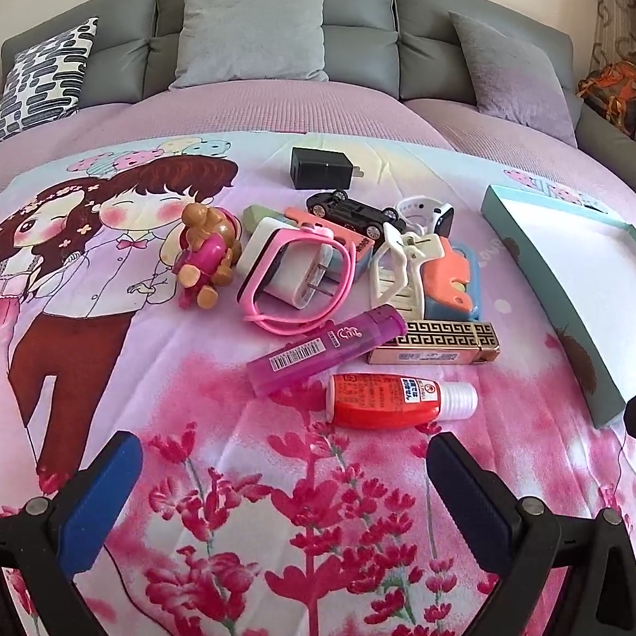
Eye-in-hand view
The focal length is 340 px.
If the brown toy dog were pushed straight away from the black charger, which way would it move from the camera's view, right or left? left
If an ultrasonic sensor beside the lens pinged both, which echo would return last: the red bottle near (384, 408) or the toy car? the toy car
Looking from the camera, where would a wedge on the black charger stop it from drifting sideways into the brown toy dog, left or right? left
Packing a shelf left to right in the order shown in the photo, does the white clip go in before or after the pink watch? after
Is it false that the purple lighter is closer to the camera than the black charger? no
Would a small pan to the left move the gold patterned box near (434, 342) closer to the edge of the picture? yes
